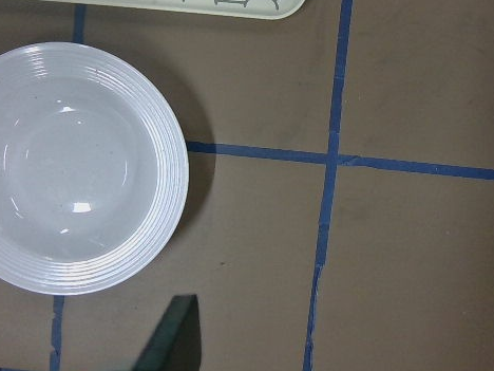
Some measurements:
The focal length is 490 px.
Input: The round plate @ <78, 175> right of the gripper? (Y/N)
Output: N
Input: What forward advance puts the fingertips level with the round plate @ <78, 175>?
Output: 296 millimetres from the fingertips.
